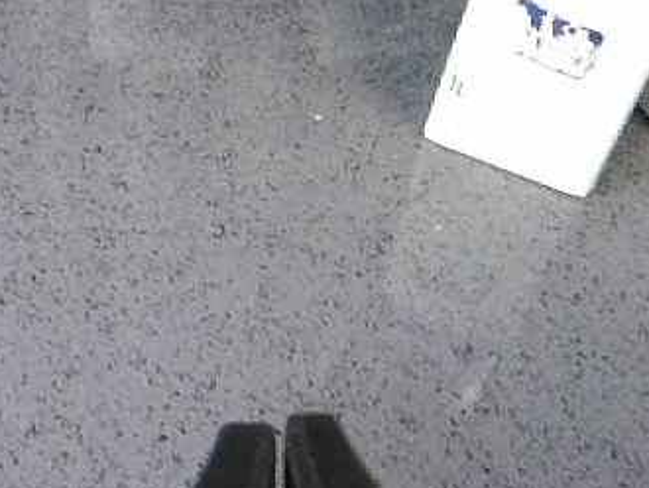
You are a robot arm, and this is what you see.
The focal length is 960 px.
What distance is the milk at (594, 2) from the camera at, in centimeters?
Around 35.3 centimeters.

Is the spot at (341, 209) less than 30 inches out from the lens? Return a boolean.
True

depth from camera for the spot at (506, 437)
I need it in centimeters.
Around 33.0 centimeters.

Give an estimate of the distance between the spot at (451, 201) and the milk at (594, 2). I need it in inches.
Around 3.8 inches.

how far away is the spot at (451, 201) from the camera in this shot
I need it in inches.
Around 15.7 inches.

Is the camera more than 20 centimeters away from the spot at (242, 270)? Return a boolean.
True

